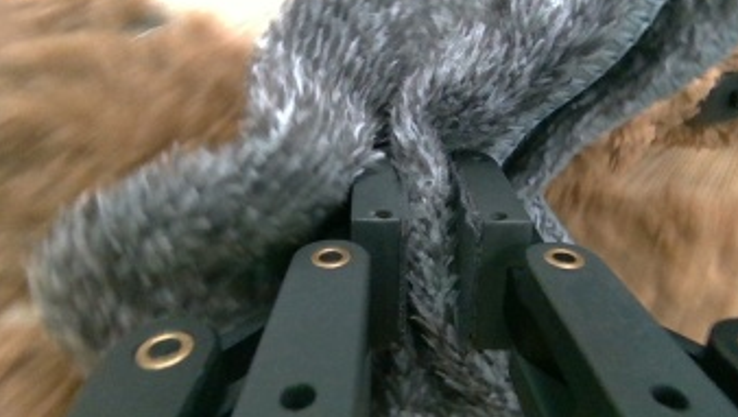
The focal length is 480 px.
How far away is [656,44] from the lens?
0.334 feet

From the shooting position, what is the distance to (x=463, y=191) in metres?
0.093

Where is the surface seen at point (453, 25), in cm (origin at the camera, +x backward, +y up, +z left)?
(-9.8, 3.9, -1.8)

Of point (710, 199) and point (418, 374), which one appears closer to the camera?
point (418, 374)

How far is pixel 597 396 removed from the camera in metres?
0.052

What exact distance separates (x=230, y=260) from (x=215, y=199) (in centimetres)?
1.3

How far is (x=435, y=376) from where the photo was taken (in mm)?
97

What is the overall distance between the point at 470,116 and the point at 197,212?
0.059 metres

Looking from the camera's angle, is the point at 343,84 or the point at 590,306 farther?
the point at 343,84

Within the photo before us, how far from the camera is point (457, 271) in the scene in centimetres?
9.4

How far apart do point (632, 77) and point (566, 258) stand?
57mm

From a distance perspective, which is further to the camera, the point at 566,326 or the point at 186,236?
the point at 186,236

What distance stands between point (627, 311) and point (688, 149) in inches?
10.13

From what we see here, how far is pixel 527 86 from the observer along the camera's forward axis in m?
0.101

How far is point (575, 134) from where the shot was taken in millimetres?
115

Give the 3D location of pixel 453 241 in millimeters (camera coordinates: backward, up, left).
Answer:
(-95, -7, -17)

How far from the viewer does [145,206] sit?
86mm

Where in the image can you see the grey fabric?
(426, 204)
